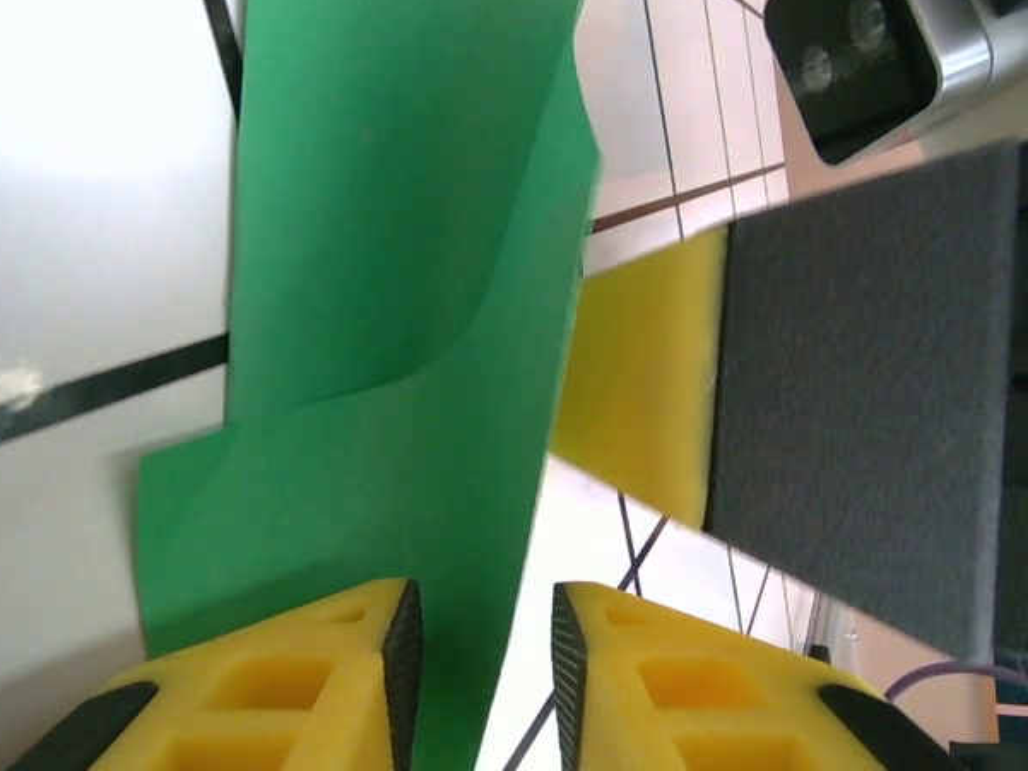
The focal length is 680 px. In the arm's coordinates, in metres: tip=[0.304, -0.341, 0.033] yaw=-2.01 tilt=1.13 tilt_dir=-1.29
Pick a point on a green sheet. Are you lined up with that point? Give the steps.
Green sheet: pixel (319, 496)
Spot straight below the gripper: (460, 607)
Offset right in the image ~ -0.014 m
Offset up in the image ~ 0.016 m
Image right, in the arm's axes = (cos(yaw), sin(yaw)) = (cos(-2.01), sin(-2.01)) = (-0.425, -0.905)
Image up, in the arm's axes = (-sin(yaw), cos(yaw)) = (0.905, -0.425)
Move = offset right * image right + offset up * image up = -0.014 * (-0.425, -0.905) + 0.016 * (0.905, -0.425) = (0.020, 0.006) m
New position = tip + move = (0.304, -0.341) + (0.020, 0.006) = (0.324, -0.335) m
Distance to move = sqrt(0.020**2 + 0.006**2) = 0.021 m
Lined up (within 0.02 m)? 0.021 >= 0.02, so no
